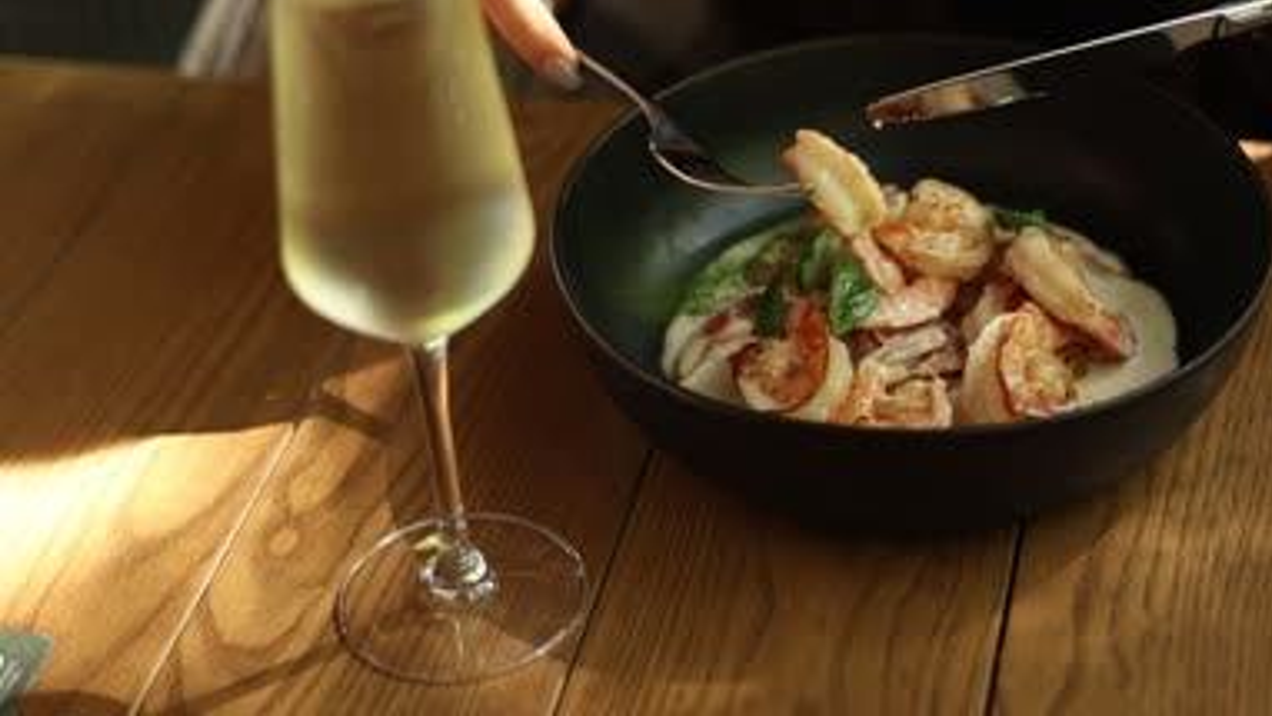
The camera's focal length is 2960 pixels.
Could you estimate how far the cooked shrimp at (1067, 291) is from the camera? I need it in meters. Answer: 0.867 meters.
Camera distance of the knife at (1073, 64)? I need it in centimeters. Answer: 92.5 centimeters.
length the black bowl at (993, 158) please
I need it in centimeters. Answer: 22.3 centimeters.
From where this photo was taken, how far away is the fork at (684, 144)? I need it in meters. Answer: 0.950 meters.
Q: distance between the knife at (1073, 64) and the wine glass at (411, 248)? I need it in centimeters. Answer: 27.0 centimeters.
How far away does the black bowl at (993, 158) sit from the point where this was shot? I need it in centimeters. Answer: 98.2 centimeters.
